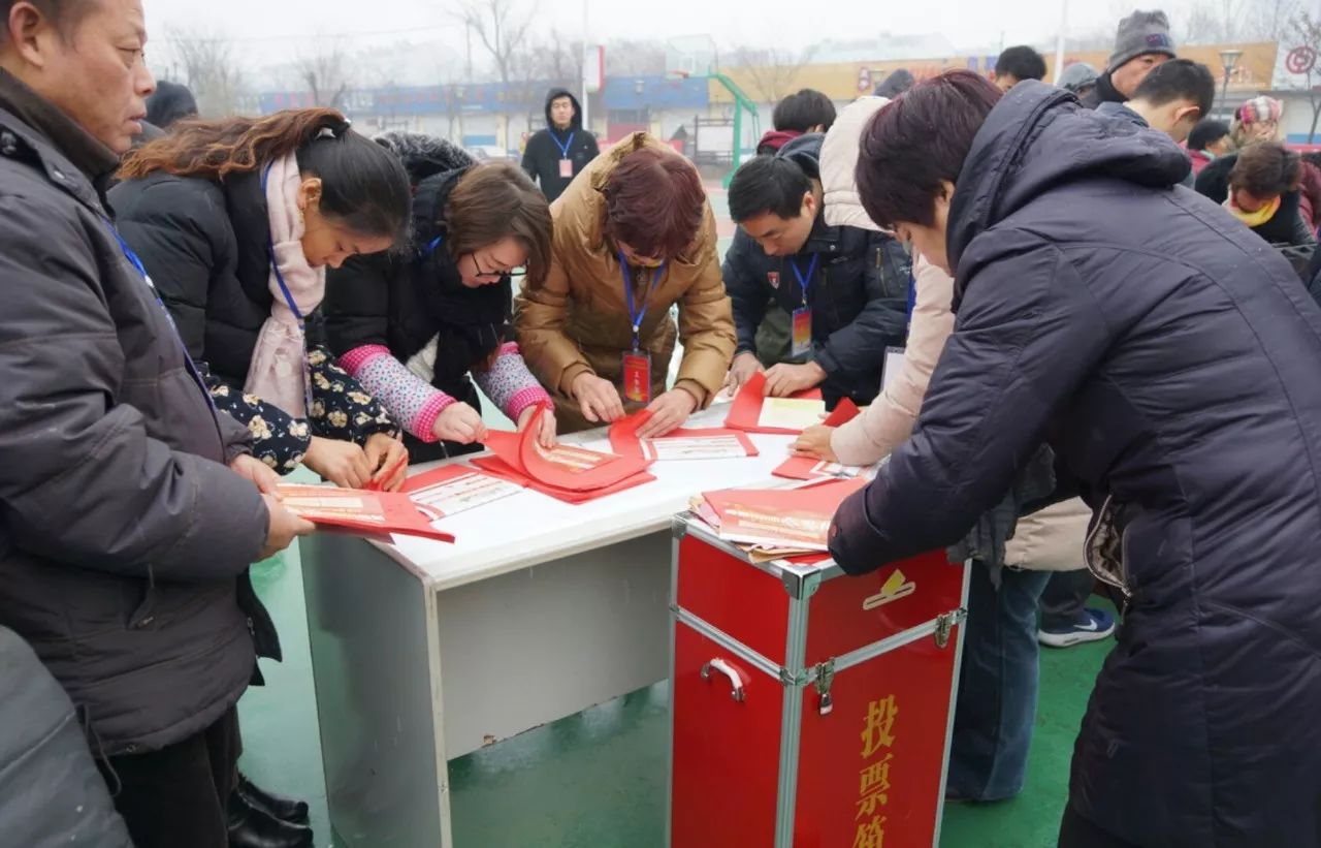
A ruler laid along the red ballot paper @ (550,490) would read about 0.36 metres.
The range from the camera to the folded ballot paper @ (362,511) is 1.81 metres.
The longest measurement of the blue lanyard @ (291,306) is around 0.42 metres.
From the folded ballot paper @ (362,511) to the red ballot paper @ (550,490) it is 0.49 metres.
The distance between the lens and the red ballot paper @ (550,490) is 2.25 metres.
